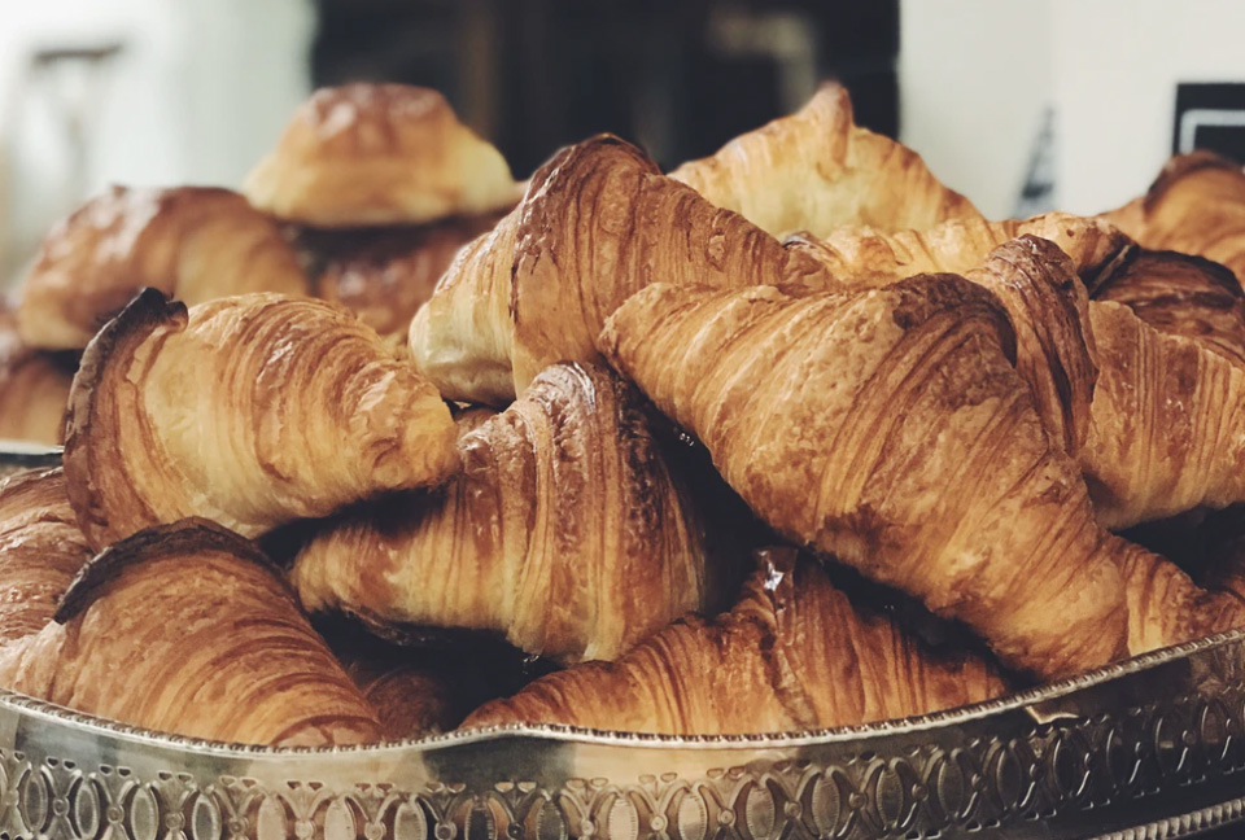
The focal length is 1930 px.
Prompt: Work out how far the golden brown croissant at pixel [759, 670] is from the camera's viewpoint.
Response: About 46.0 cm

